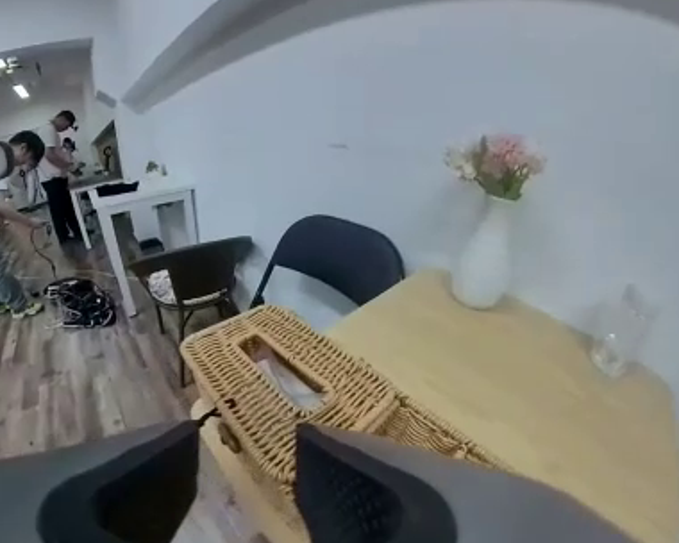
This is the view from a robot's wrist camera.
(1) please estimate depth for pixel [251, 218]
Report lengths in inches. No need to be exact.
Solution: It's about 49 in away.
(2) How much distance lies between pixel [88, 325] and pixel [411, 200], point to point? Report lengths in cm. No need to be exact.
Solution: Roughly 202 cm in a straight line.
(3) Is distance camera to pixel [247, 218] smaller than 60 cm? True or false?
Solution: false
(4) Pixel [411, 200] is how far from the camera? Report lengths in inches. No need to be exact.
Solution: 29 in, roughly.
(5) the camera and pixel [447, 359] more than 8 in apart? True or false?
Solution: true
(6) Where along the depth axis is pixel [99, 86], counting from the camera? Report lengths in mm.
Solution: Roughly 1738 mm.
